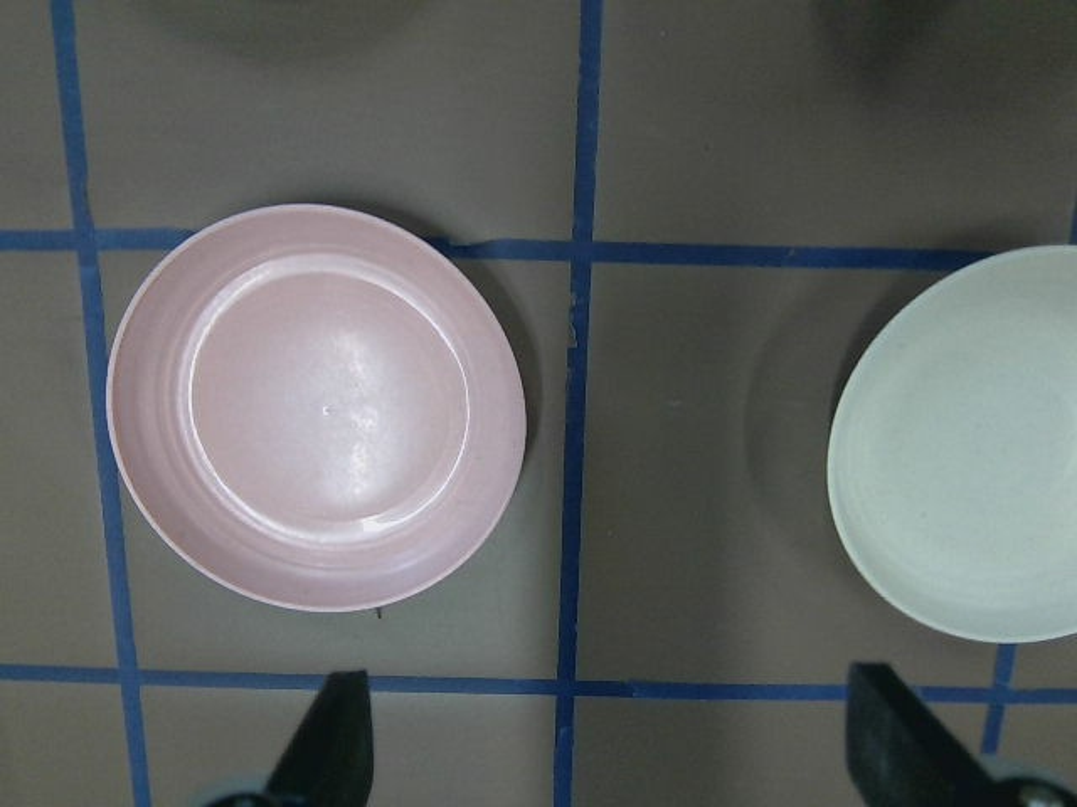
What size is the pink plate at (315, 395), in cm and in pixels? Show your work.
Actual span ≈ 20.4 cm
Opposite edges: (108, 407), (522, 407)
Apparent span = 522 − 108 = 414 px
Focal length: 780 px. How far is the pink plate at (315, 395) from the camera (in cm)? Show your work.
Distance = focal length × actual span ÷ apparent span = 780 × 20.4 ÷ 414 = 38.4 cm
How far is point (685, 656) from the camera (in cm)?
43.5
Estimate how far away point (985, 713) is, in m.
0.44
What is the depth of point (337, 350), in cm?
39.5
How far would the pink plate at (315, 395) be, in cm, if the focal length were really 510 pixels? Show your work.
Distance = focal length × actual span ÷ apparent span = 510 × 20.4 ÷ 414 = 25.1 cm
